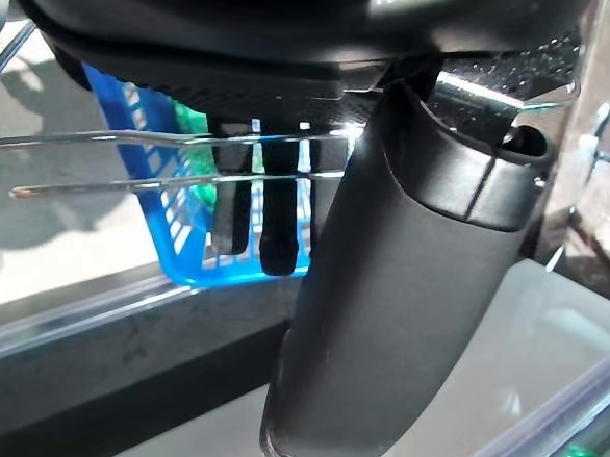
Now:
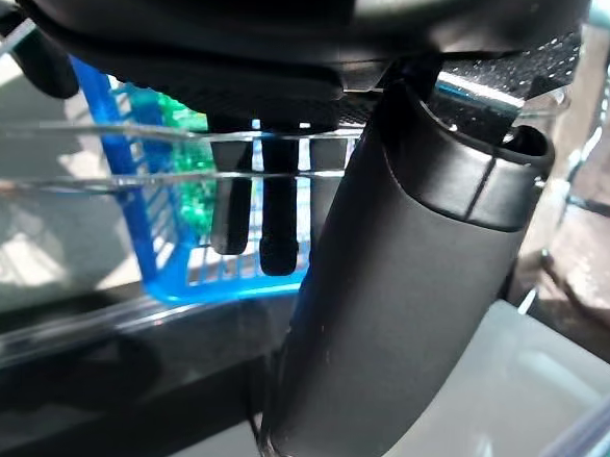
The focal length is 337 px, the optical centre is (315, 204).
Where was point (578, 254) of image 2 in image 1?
[606, 210]
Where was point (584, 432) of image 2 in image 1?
[606, 373]
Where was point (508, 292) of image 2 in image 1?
[535, 250]
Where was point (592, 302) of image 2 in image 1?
out of view
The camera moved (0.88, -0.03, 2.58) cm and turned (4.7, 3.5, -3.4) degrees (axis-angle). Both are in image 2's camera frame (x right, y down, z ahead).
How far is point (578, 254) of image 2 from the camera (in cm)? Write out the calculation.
Same point in image 1: (606, 210)
Lens distortion: small
Without the rotation = (606, 210) rotated by (-4.7, -3.5, 3.4) degrees = (572, 253)
Disparity in x = 572 - 578 = -6 px, too small to triangulate
Estimated depth ≈ 84.0 cm
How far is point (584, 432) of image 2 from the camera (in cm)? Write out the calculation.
Same point in image 1: (606, 373)
Lens distortion: small
Without the rotation = (606, 373) rotated by (-4.7, -3.5, 3.4) degrees = (573, 416)
Disparity in y = 416 - 432 = -16 px
Pixels from centre = 416 - 204 = 212 px
Depth = (focal length * move down - pixels from centre * move ahead) / disparity = (337 * (-0.03) - 212 * 2.58) / (-16) = (-10.11 - 546.96) / (-16) = -557.07 / (-16) = 34.8 cm
